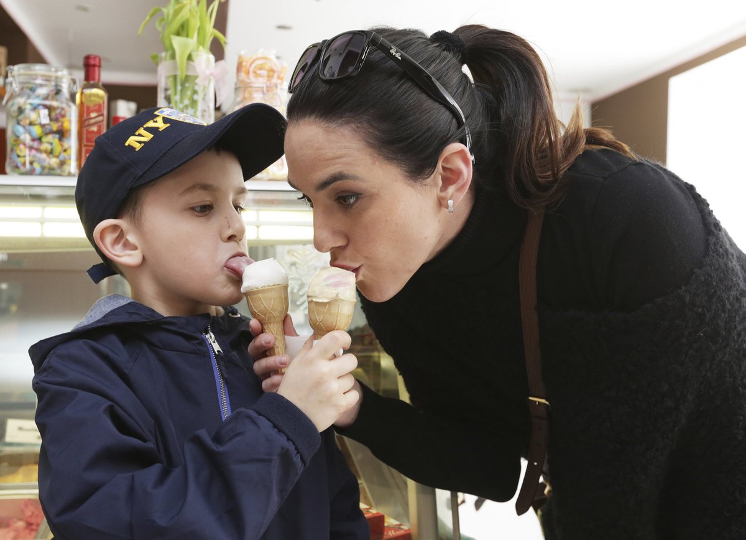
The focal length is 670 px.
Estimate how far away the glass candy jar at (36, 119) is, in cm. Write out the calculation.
Edges: (39, 64), (39, 175)
Actual span ≈ 37.6 cm
Span in pixels = 175 − 64 = 111 px
Depth = focal length × actual span ÷ span in pixels = 670 × 37.6 ÷ 111 = 227.0 cm
